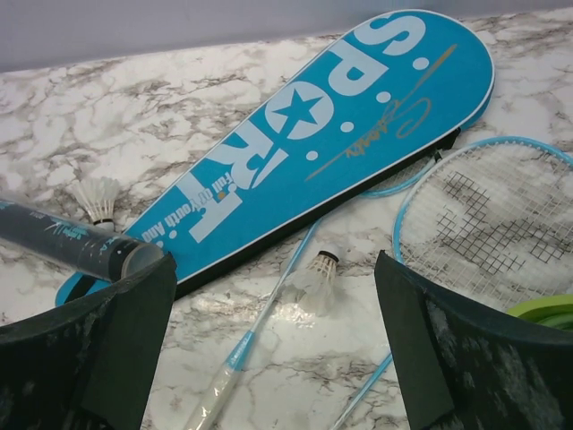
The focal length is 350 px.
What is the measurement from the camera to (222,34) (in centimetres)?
61.2

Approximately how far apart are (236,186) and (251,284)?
135 millimetres

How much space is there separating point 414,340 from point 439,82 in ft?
1.476

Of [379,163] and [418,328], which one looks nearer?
[418,328]

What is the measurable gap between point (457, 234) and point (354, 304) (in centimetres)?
14.7

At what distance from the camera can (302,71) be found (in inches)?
21.07

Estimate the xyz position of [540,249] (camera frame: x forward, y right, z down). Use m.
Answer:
(0.388, 0.281, 0.036)

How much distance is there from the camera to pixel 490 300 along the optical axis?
0.382m

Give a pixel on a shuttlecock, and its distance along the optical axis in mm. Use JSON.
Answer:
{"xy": [309, 282], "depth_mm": 382}

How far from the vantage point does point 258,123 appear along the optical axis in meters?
0.518

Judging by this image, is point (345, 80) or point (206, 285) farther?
point (345, 80)

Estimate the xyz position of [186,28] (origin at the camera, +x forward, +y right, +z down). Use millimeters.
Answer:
(609, -179, -330)

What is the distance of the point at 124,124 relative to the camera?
610 mm

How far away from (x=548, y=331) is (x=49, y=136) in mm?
778

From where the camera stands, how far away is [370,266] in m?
0.426

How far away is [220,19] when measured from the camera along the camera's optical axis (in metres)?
0.586

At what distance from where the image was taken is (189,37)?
24.66 inches

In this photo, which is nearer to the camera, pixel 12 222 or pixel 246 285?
pixel 246 285
